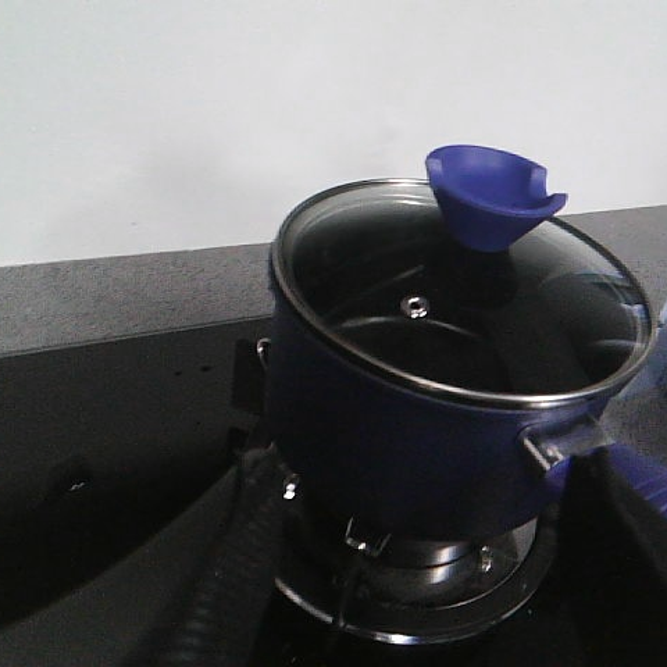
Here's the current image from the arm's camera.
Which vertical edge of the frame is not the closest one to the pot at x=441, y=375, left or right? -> Left
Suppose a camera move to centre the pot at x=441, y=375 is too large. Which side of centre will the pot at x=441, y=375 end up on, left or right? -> Left
